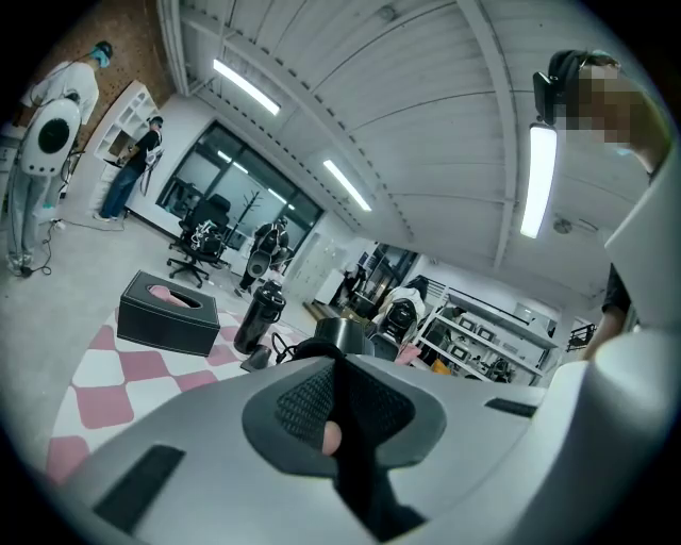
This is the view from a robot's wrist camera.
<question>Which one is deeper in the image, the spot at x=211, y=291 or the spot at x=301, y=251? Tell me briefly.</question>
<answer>I think the spot at x=301, y=251.</answer>
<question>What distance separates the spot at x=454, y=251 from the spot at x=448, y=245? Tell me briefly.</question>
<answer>Approximately 0.7 ft.</answer>
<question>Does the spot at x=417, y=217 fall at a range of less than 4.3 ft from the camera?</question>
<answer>No.</answer>
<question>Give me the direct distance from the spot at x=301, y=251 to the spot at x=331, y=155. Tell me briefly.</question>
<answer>Estimated: 8.0 ft.</answer>
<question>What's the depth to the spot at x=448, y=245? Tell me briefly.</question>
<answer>About 9.4 ft from the camera.</answer>
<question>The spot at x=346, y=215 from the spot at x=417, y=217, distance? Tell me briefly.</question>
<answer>It's about 7.1 ft.</answer>
